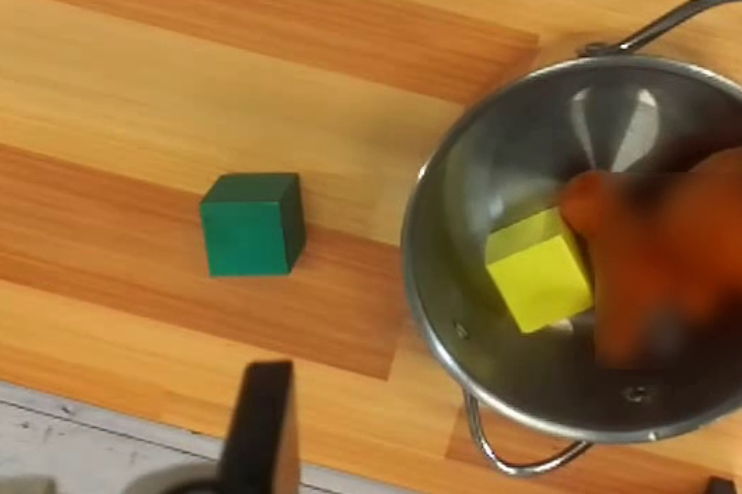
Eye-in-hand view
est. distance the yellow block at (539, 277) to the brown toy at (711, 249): 5.6 cm
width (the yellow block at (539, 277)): 3.0 cm
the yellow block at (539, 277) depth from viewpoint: 34.2 cm
